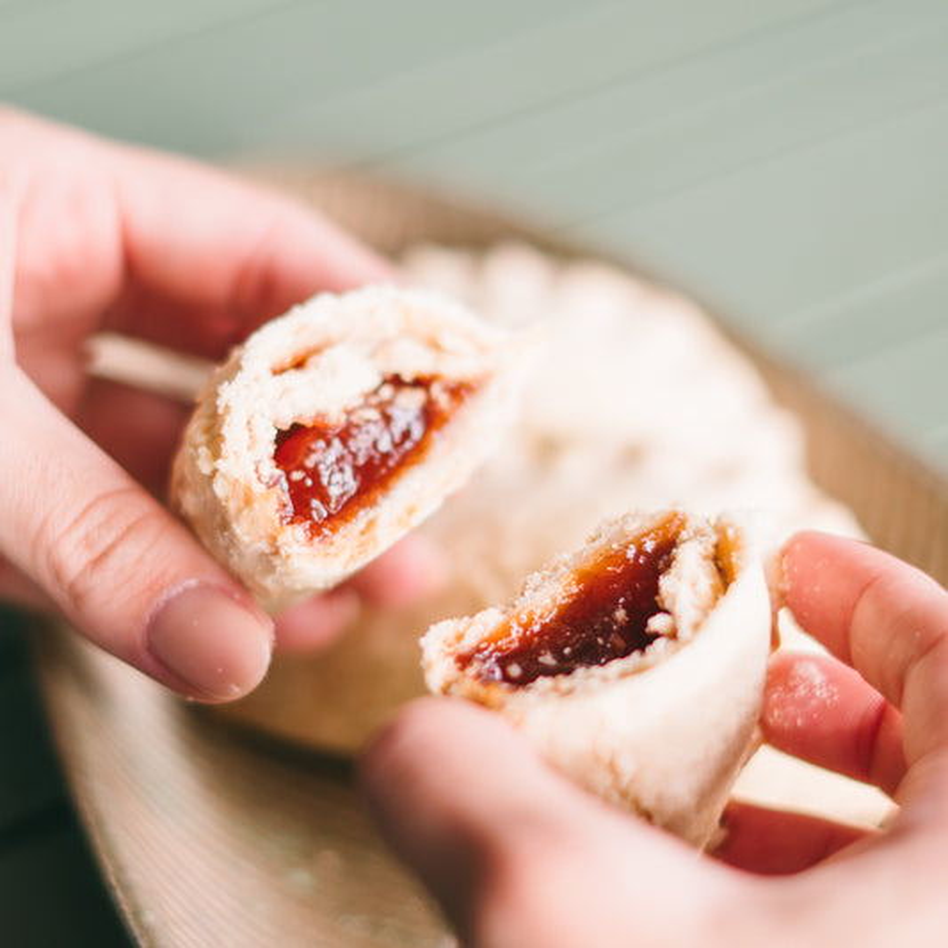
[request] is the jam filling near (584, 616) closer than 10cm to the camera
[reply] No
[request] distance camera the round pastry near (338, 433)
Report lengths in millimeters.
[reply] Estimated at 240mm.
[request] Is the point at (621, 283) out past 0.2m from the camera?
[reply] Yes
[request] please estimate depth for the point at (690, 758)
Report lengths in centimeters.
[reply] It's 21.0cm away.
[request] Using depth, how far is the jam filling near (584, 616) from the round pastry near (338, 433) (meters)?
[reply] Somewhere around 0.048m.
